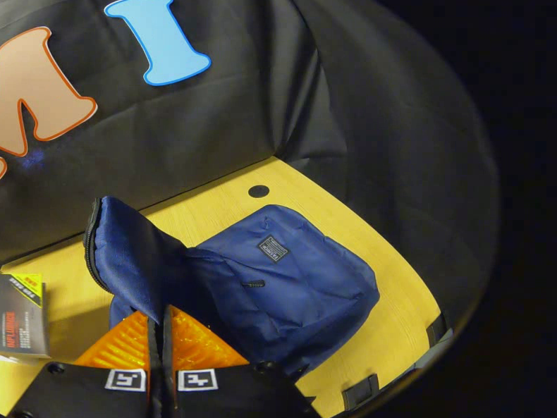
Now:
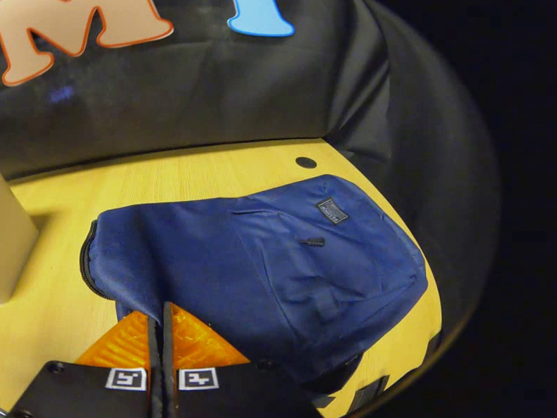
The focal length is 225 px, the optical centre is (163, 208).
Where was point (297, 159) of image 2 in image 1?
[250, 190]
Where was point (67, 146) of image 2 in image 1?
[47, 229]
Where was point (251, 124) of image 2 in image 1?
[198, 170]
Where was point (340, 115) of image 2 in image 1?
[283, 128]
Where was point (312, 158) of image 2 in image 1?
[265, 183]
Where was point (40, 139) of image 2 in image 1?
[22, 227]
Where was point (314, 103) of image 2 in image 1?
[253, 128]
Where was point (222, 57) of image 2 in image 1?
[150, 116]
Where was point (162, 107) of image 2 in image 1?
[113, 180]
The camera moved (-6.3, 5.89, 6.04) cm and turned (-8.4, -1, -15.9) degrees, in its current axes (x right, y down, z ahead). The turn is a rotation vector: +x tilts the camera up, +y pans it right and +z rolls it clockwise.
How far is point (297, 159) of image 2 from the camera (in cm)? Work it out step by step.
Match in image 1: (250, 190)
Lens distortion: too large to triangulate
Estimated depth ≈ 43.2 cm
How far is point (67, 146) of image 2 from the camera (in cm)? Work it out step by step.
Match in image 1: (47, 229)
Lens distortion: too large to triangulate
Estimated depth ≈ 45.0 cm
